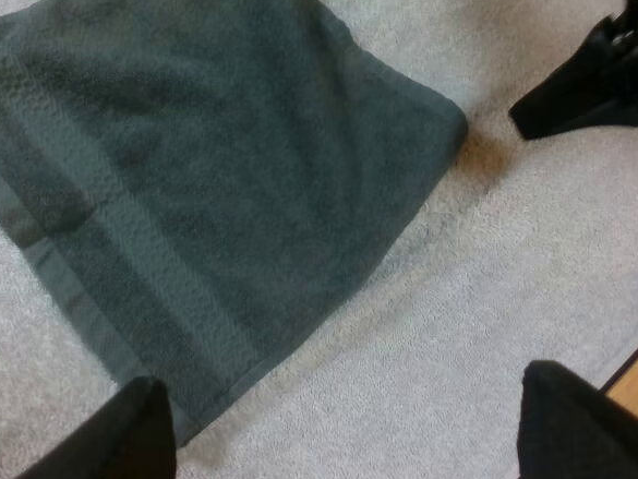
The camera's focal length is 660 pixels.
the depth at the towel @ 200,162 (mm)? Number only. 431
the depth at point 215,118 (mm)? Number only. 441
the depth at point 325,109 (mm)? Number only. 454
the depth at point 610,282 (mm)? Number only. 476
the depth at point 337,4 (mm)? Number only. 503
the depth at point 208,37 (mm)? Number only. 463
